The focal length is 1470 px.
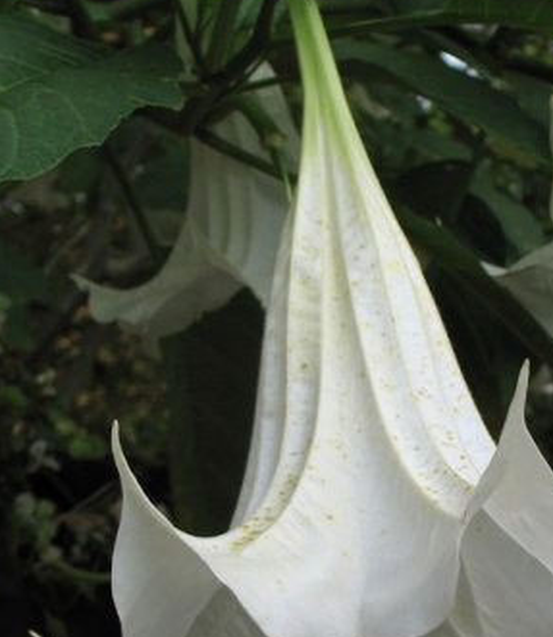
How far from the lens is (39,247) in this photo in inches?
134

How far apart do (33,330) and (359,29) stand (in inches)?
42.1

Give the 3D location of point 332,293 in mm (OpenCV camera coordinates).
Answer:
(18, -8, 480)

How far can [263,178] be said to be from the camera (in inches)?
27.8

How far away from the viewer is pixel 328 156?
51 cm

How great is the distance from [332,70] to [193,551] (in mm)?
228

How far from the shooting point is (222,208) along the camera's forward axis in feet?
2.33

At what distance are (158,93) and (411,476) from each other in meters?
0.20

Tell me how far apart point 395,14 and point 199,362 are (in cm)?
23

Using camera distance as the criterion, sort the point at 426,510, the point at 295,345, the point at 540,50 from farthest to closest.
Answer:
the point at 540,50
the point at 295,345
the point at 426,510

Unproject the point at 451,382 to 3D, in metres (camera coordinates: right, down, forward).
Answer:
(0.06, 0.02, 0.46)

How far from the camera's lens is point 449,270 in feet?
2.14

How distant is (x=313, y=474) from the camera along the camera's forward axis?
421 millimetres

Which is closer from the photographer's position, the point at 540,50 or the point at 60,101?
the point at 60,101

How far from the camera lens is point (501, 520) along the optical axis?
0.36 meters

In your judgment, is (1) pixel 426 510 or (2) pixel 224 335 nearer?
(1) pixel 426 510

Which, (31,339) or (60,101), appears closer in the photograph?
(60,101)

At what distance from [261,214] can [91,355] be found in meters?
0.87

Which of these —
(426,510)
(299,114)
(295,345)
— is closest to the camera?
(426,510)

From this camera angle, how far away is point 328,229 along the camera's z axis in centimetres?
50

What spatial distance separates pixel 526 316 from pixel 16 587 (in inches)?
24.7

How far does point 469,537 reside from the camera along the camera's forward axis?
378mm

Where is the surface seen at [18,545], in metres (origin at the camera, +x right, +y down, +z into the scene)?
(-0.20, 0.18, 1.16)
